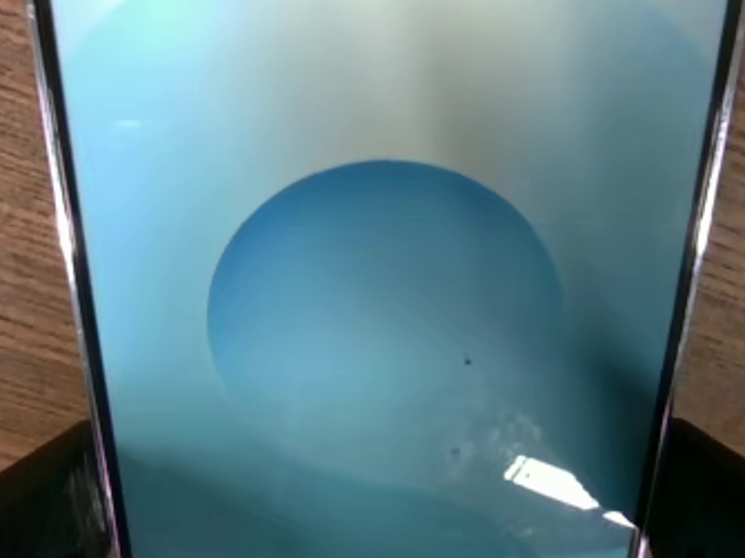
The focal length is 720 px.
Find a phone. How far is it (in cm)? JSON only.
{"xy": [385, 87], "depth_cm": 7.2}
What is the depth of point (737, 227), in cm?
9.1
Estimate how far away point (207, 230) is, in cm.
7.6
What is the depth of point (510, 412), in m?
0.08
